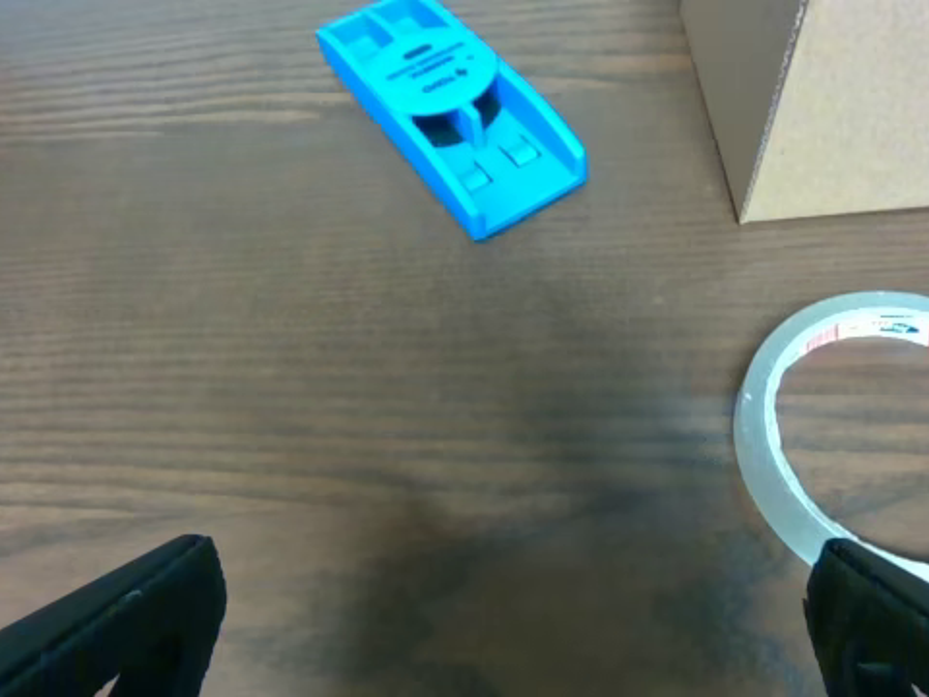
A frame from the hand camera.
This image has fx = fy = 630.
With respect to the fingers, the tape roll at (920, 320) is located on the right.
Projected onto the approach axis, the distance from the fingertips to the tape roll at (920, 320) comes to 11 cm.
